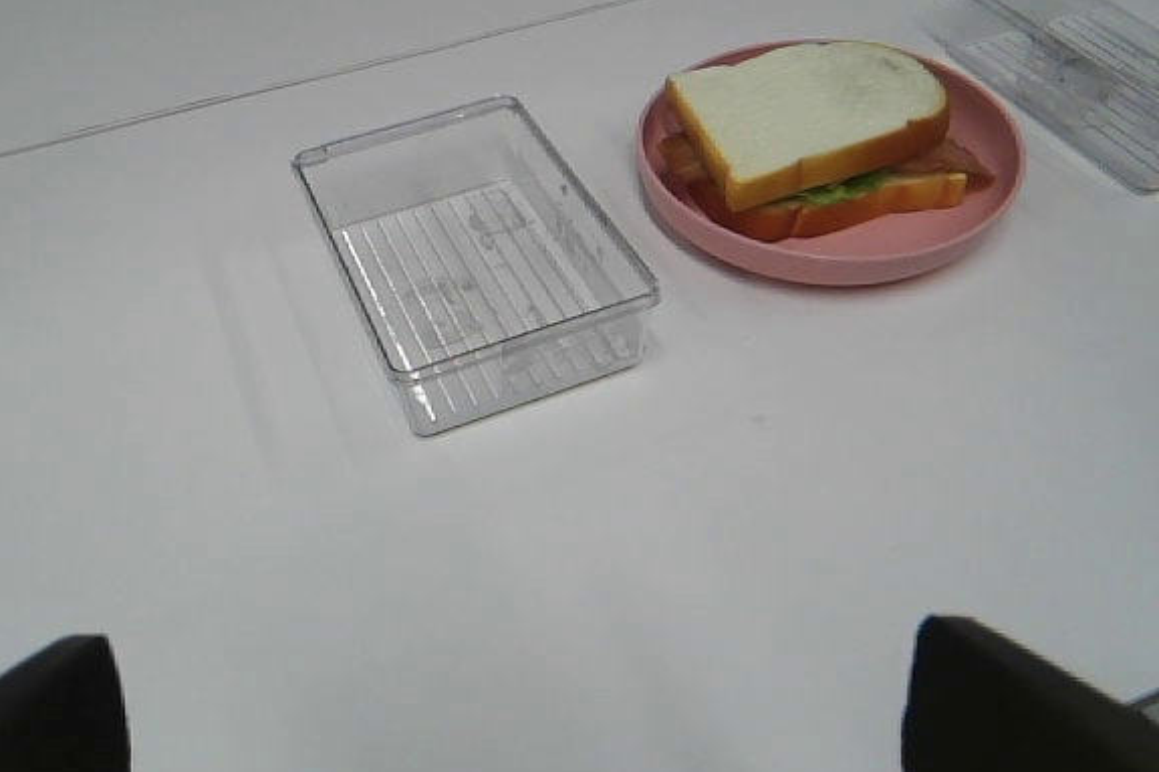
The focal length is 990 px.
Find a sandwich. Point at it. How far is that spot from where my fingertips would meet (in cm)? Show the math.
Where the fingertips would meet: at (510, 695), depth ≈ 12.1 cm
Sandwich: at (807, 140), depth ≈ 52.3 cm
Ahead = object depth - fingertip depth = 52.3 - 12.1 = 40.2 cm
Right of the fingertips ≈ 15.5 cm
Down from the fingertips ≈ -18.5 cm
Distance = sqrt(ahead^2 + right^2 + down^2) = sqrt(40.2^2 + 15.5^2 + (-18.5)^2) = 46.9 cm
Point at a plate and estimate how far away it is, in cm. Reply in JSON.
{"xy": [891, 246], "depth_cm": 53.6}
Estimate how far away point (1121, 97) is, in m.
0.61
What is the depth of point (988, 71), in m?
0.65
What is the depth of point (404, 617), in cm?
40.9
